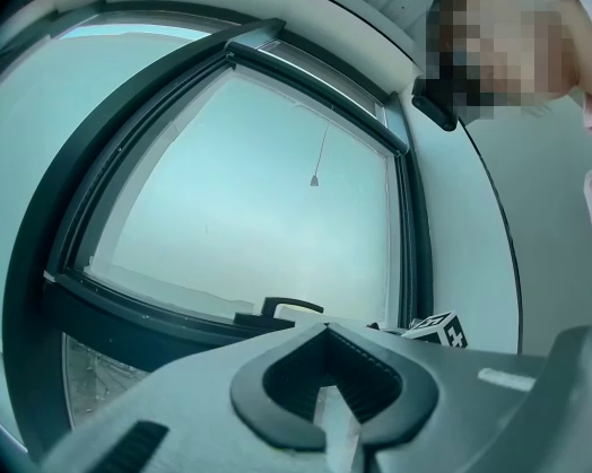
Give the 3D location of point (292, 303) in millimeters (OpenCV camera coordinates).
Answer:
(-10, 135, 333)

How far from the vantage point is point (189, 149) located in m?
0.38

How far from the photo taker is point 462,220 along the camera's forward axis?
39.6 centimetres

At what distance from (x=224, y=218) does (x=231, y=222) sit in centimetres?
1.8

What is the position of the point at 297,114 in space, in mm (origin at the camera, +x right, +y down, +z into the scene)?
(-5, -444, 552)

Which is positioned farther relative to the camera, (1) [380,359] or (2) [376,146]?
(2) [376,146]

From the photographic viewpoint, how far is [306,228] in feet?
1.44

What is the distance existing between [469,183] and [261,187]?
67.7 centimetres

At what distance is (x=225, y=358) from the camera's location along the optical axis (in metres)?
0.07

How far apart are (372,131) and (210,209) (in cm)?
64.5

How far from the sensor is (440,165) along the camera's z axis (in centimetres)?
51.6

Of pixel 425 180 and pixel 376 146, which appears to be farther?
pixel 376 146

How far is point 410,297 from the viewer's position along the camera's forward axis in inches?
16.15

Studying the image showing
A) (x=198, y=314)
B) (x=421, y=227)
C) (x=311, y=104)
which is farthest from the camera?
(x=311, y=104)

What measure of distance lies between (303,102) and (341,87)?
617 millimetres

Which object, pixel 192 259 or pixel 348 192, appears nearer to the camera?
pixel 192 259

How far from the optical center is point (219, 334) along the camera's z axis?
25.2 centimetres

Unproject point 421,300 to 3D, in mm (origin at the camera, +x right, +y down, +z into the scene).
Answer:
(367, 191, 401)

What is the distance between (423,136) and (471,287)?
723 millimetres

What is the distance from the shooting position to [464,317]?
0.30 m

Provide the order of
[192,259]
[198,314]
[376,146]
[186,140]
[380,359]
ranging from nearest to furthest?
1. [380,359]
2. [198,314]
3. [192,259]
4. [186,140]
5. [376,146]

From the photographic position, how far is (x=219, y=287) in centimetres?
32.5

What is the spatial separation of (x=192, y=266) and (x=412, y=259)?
0.58 m
